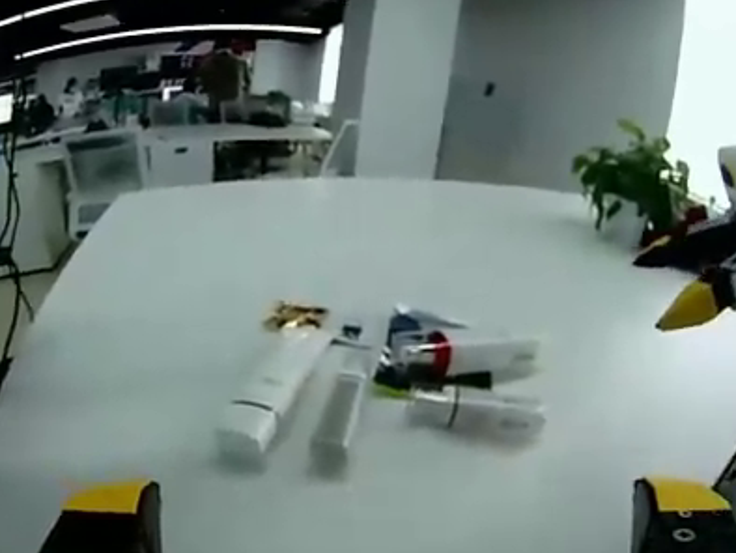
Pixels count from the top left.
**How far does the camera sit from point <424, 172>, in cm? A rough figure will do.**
324 cm

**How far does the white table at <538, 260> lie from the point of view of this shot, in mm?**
729 mm

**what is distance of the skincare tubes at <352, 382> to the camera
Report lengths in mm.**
329 mm

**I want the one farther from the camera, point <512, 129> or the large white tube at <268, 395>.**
point <512, 129>

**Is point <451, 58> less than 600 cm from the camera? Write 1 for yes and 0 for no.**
1

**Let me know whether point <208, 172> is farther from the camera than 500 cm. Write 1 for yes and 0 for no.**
0

